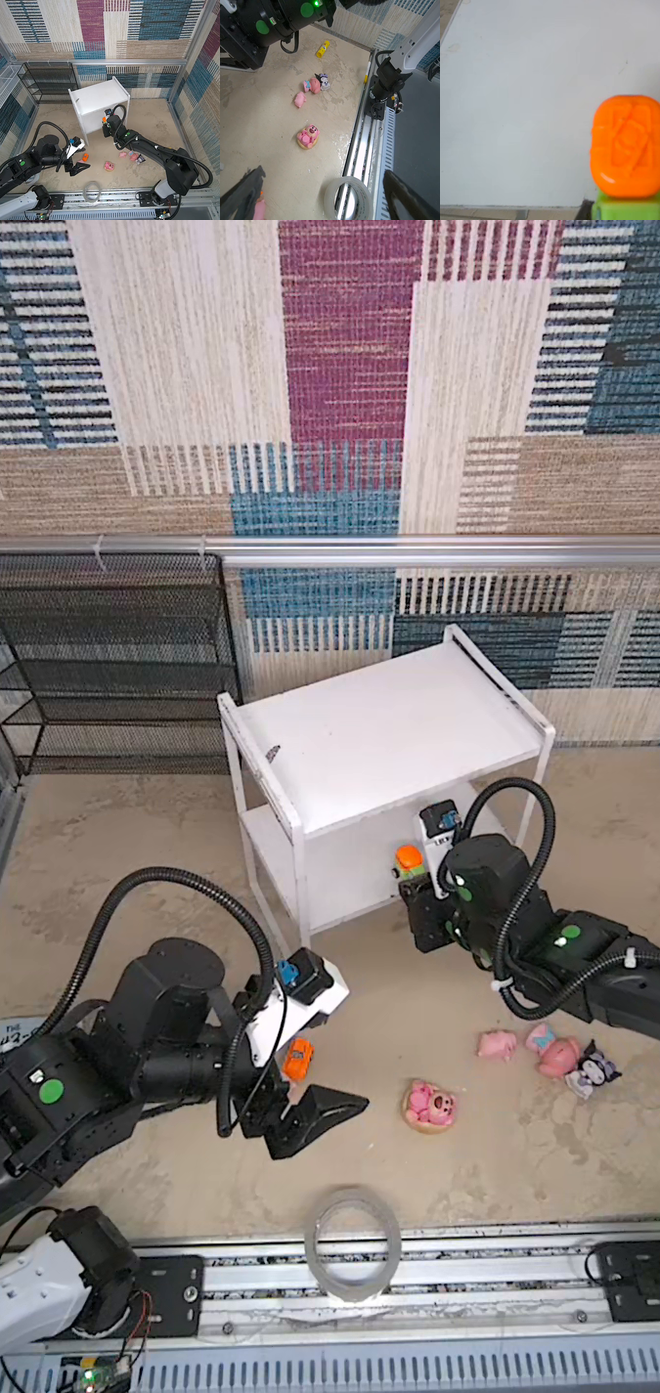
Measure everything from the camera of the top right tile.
Q: Less than 0.1 metres from the camera: is that where the point at <611, 154> is?
A: yes
Q: Checking: how far is the point at <611, 34> from my camera right now?
A: 0.153 metres
Q: camera distance: the green-orange car @ <631, 163> less than the point at <474, 153>?
A: yes
Q: Which lies at the greater depth: the shelf @ <551, 17> or the point at <552, 157>?
A: the shelf @ <551, 17>
